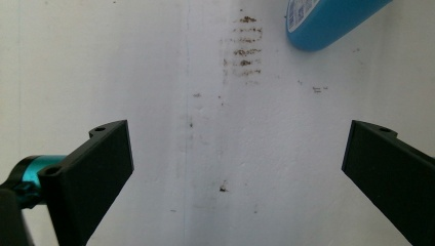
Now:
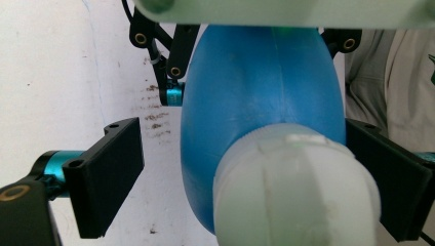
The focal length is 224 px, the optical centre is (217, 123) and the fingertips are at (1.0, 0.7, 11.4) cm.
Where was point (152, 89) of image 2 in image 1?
[246, 21]
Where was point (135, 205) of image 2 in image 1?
[207, 154]
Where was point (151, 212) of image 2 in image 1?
[224, 165]
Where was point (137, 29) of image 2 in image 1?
out of view
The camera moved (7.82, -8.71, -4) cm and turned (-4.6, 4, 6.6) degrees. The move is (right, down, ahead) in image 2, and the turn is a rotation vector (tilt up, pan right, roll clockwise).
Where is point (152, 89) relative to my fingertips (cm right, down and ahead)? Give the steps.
Match in image 1: (246, 21)
Lens distortion: small
Without the rotation = (246, 21) rotated by (4.6, -4, -6.6) degrees = (218, -3)
Shift in y = -3 - 89 = -92 px
Pixels from centre = -3 - 123 = -126 px
Depth = (focal length * move down - pixels from centre * move ahead) / shift = (224 * (-8.71) - (-126) * (-4)) / (-92) = (-1951.04 - 504) / (-92) = -2455.04 / (-92) = 26.7 cm
Right of the camera = (x - centre x) * depth / focal length = (152 - 217) * 26.7 / 224 = -7.7 cm
Down from the camera = (y - centre y) * depth / focal length = (89 - 123) * 26.7 / 224 = -4.1 cm
Offset = (right, down, depth) - fingertips = (-7.7, -4.1, 26.7) - (1.0, 0.7, 11.4) = (-8.7, -4.8, 15.3) cm
Between the fingers? no
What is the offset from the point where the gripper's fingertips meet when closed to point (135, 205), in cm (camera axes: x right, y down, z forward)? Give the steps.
Match in image 1: (207, 154)
Lens distortion: small
Without the rotation = (207, 154) rotated by (4.6, -4, -6.6) degrees = (194, 138)
Shift in y = 138 - 205 = -67 px
Pixels from centre = 138 - 123 = 15 px
Depth = (focal length * move down - pixels from centre * move ahead) / shift = (224 * (-8.71) - 15 * (-4)) / (-67) = (-1951.04 - (-60)) / (-67) = -1891.04 / (-67) = 28.2 cm
Right of the camera ≈ -10.4 cm
Down from the camera ≈ 10.5 cm
Offset = (right, down, depth) - fingertips = (-10.4, 10.5, 28.2) - (1.0, 0.7, 11.4) = (-11.4, 9.8, 16.8) cm
Between the fingers? no
